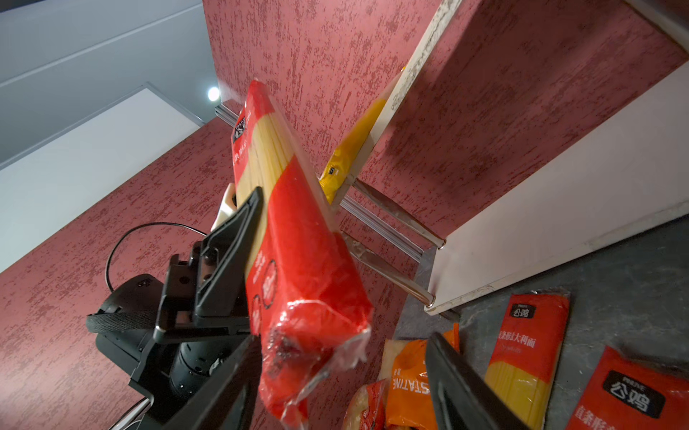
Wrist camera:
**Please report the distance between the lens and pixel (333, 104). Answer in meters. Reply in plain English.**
Relative to the camera, pixel (333, 104) sits at a depth of 0.669m.

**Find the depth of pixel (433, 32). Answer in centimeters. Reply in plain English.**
The distance from the camera to pixel (433, 32) is 23.0cm.

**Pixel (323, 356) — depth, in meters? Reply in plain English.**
Seen from the camera, pixel (323, 356) lies at a depth of 0.097m.

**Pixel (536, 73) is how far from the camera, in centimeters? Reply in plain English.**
The camera is separated from pixel (536, 73) by 41.4cm.

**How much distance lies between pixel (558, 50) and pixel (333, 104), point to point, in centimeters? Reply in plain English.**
Taking depth into account, pixel (558, 50) and pixel (333, 104) are 46.4cm apart.

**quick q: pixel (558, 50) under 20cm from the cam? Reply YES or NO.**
NO.

